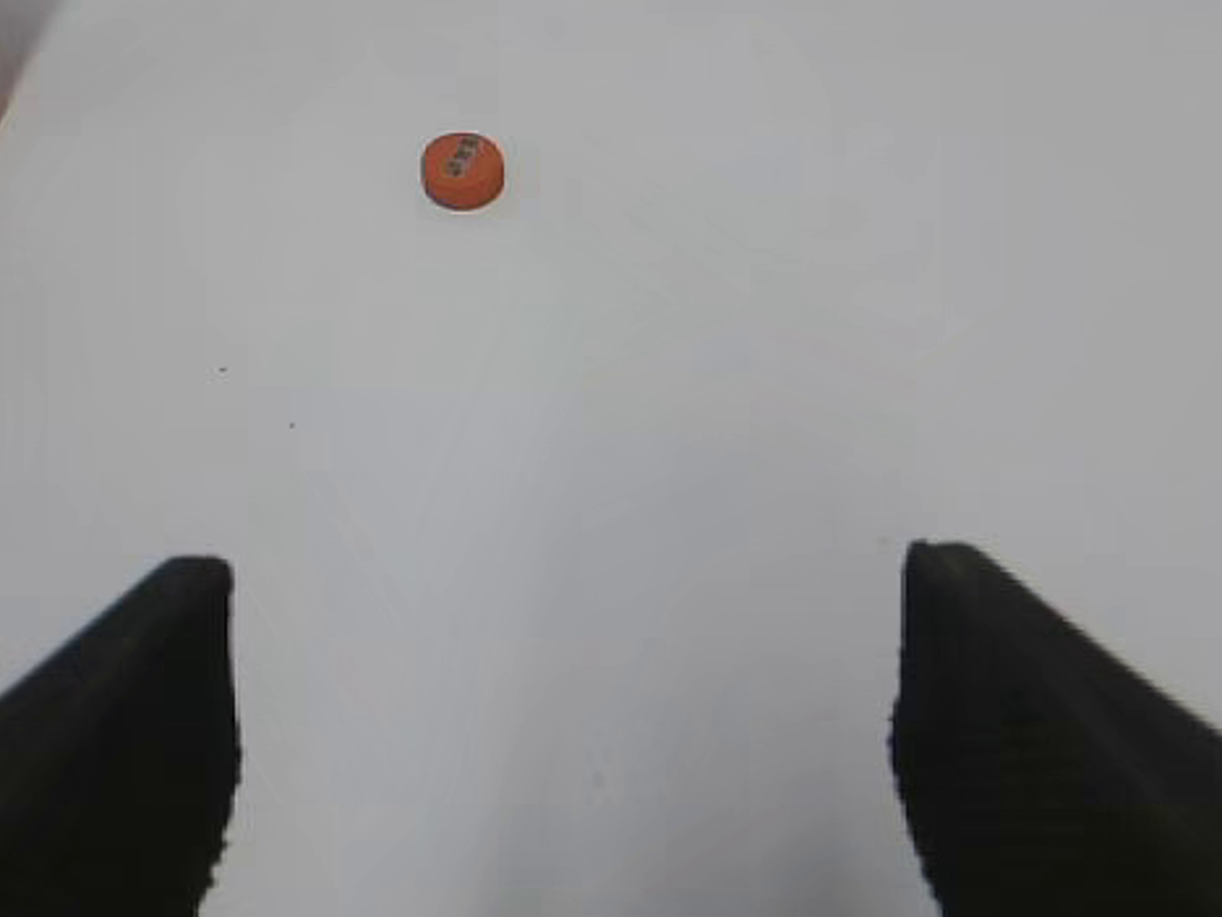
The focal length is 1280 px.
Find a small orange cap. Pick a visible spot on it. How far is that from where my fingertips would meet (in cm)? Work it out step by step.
Where the fingertips would meet: at (576, 649), depth: about 12.1 cm
Small orange cap: at (463, 160), depth: about 45.0 cm
Forward = object depth - fingertip depth = 45.0 - 12.1 = 32.9 cm
Right of the fingertips: about -4.3 cm
Down from the fingertips: about -10.3 cm
Distance = sqrt(forward^2 + right^2 + down^2) = sqrt(32.9^2 + (-4.3)^2 + (-10.3)^2) = 34.7 cm
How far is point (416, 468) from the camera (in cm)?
38.9
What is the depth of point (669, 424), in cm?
40.2
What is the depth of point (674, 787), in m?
0.332
